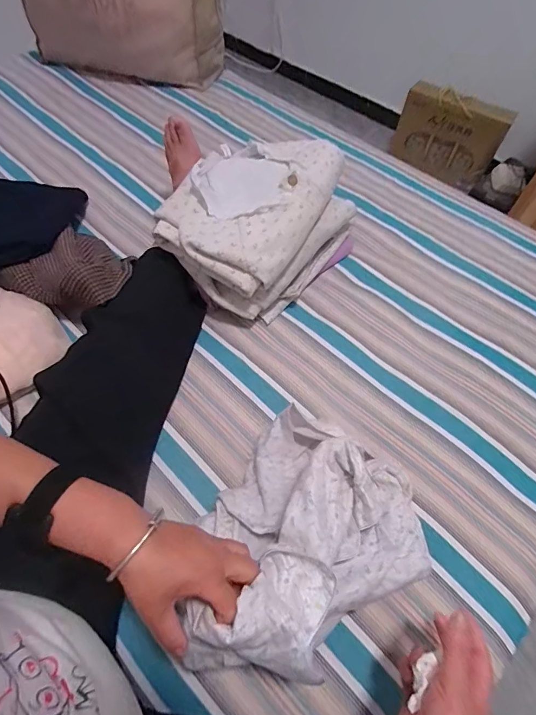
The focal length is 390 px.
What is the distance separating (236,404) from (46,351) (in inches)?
12.01

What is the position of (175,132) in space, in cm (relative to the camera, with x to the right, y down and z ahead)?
(-17.5, -42.9, 74.7)

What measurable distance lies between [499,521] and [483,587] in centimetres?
8.8

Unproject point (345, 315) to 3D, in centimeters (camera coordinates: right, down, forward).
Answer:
(14.3, -7.8, 72.5)

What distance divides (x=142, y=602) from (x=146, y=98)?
1319 millimetres

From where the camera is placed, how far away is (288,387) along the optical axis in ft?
2.11

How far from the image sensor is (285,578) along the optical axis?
382 mm

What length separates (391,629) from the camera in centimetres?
46.1

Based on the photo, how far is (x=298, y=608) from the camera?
0.36 metres

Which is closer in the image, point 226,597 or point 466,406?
point 226,597

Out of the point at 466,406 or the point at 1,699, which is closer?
the point at 1,699

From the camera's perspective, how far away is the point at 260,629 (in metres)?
0.34

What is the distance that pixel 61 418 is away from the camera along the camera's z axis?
516 millimetres

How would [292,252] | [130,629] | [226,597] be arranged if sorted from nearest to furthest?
[226,597] < [130,629] < [292,252]

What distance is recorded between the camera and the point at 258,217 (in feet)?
2.15

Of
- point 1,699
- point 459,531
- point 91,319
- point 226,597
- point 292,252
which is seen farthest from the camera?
point 292,252

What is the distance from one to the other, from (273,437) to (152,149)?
2.838 feet

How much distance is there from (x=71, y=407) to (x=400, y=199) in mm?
810

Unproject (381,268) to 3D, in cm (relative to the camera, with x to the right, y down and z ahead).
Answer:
(23.4, -18.2, 80.6)

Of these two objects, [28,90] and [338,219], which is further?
[28,90]

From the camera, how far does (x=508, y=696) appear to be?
0.90m

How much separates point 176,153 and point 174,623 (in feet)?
2.52

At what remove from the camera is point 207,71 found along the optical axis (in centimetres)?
124.6
